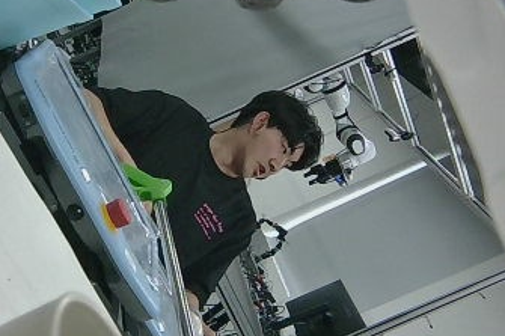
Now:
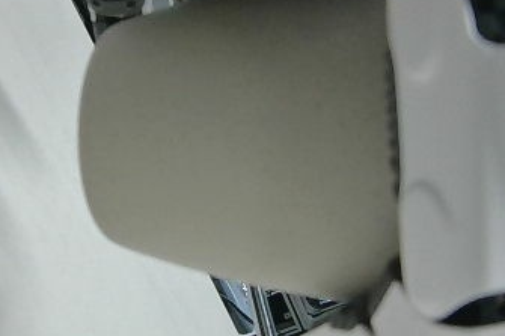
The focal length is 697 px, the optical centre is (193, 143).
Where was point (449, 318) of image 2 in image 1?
on the gripper
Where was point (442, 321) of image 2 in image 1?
on the gripper
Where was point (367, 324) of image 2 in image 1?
on the gripper
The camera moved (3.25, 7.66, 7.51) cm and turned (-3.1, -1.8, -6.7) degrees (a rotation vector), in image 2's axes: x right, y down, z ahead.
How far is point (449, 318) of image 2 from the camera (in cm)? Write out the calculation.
In image 1: it moves with the camera, so can't triangulate
Depth ~ 8.9 cm
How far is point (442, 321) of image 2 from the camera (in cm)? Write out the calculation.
In image 1: it moves with the camera, so can't triangulate
Depth ~ 8.9 cm
